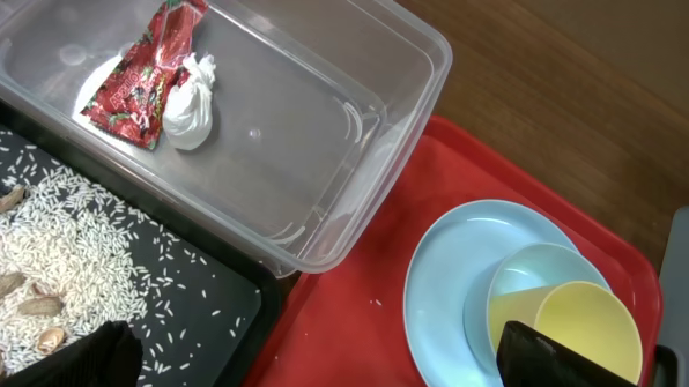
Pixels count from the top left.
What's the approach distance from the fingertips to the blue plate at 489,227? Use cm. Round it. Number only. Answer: 22
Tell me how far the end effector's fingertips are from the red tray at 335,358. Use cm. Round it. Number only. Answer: 20
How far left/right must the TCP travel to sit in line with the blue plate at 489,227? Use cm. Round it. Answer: 15 right
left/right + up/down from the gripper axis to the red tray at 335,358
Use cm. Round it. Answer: 1 right, 15 down
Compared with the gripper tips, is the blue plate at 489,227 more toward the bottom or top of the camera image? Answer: top
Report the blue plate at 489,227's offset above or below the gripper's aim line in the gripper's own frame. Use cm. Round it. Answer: 9 down
